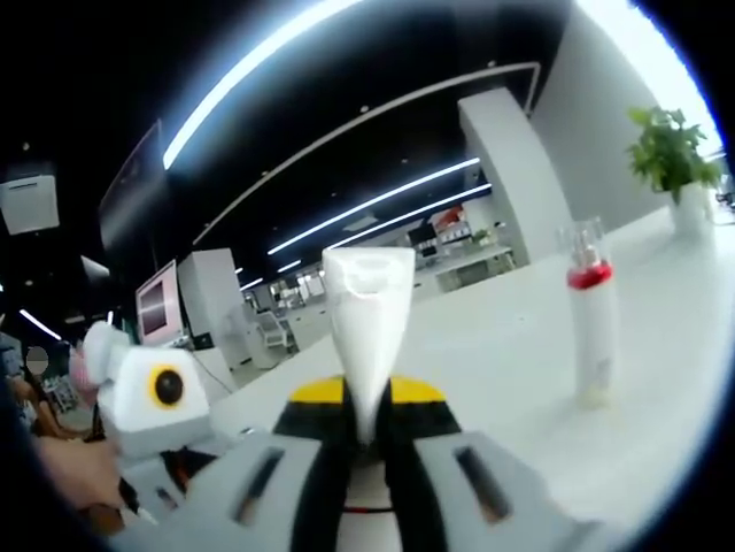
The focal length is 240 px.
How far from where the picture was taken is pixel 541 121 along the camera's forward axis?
2205 mm

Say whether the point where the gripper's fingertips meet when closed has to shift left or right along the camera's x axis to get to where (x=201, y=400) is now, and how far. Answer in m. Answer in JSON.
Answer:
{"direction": "left", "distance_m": 0.112}

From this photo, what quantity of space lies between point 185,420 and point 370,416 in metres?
0.112

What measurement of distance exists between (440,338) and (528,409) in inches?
12.92

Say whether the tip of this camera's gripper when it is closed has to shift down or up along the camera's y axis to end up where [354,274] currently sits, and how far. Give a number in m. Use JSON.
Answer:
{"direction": "up", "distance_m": 0.055}

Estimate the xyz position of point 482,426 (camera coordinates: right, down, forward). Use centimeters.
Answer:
(11.7, 15.4, 18.6)

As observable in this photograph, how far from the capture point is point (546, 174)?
1.902 metres

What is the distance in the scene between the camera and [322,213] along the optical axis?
4.650 metres

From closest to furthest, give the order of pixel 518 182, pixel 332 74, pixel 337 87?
pixel 332 74 → pixel 337 87 → pixel 518 182

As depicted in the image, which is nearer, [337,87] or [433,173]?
[337,87]

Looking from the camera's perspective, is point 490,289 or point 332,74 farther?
point 332,74

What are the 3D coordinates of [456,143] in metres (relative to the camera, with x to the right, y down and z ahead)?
(1.471, -2.107, 3.326)

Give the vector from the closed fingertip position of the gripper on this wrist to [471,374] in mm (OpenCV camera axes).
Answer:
(139, 89, 171)

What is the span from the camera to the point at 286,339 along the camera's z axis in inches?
123.95

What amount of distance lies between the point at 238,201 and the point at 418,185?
3.385 m

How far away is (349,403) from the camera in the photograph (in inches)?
3.66

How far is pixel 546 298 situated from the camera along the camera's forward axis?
43.3 cm

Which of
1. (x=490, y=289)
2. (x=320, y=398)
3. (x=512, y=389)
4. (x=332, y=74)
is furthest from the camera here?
(x=332, y=74)

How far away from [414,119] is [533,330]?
3048 mm

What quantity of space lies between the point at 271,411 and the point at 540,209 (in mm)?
2752

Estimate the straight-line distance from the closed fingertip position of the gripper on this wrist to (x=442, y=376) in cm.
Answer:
24.8

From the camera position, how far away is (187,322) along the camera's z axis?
4.043 m

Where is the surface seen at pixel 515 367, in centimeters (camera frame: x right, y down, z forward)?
(19.9, 12.6, 26.0)

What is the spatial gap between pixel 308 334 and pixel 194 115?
8.822 ft

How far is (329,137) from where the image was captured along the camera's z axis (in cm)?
252.0

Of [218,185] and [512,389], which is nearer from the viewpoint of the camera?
[512,389]

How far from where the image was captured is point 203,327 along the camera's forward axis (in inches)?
150.10
